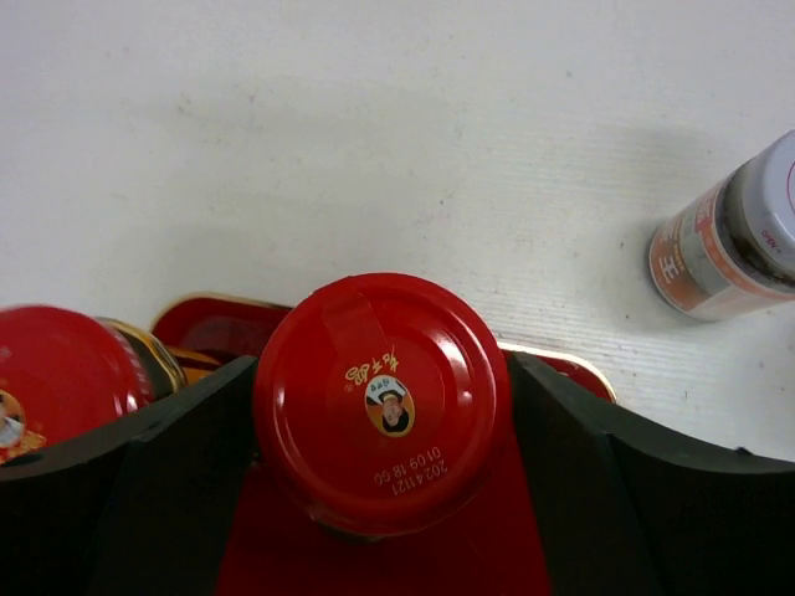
- the red tray at <209, 325> or the red-capped bottle at <379, 404> closer to fingers
- The red-capped bottle.
- distance left right from fingers to the grey-capped bottle at <733, 236>?
- Right 5.5 inches.
- Would the gripper still be short of the grey-capped bottle at <733, 236> after advancing 5 inches in the direction it points?
- No.
